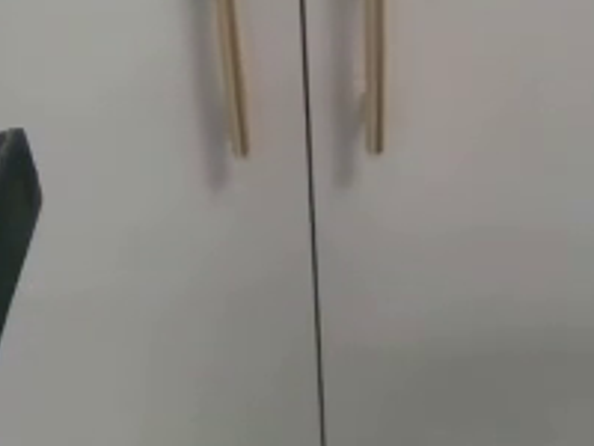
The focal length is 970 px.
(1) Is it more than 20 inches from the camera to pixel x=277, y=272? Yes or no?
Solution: yes
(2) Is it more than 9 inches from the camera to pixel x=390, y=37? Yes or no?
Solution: yes
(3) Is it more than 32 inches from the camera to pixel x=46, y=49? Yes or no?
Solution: no
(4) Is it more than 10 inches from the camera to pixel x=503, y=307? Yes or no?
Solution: yes
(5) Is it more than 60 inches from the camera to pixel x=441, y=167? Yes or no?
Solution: no
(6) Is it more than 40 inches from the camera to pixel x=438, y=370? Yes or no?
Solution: no
